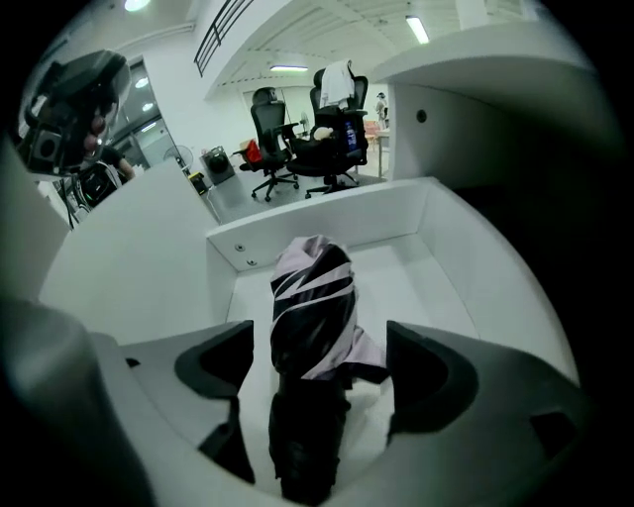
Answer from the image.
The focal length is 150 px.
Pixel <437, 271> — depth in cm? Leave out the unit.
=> 15
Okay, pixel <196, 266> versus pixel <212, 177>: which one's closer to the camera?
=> pixel <196, 266>
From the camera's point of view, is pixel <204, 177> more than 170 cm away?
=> Yes
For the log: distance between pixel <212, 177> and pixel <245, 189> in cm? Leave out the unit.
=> 155
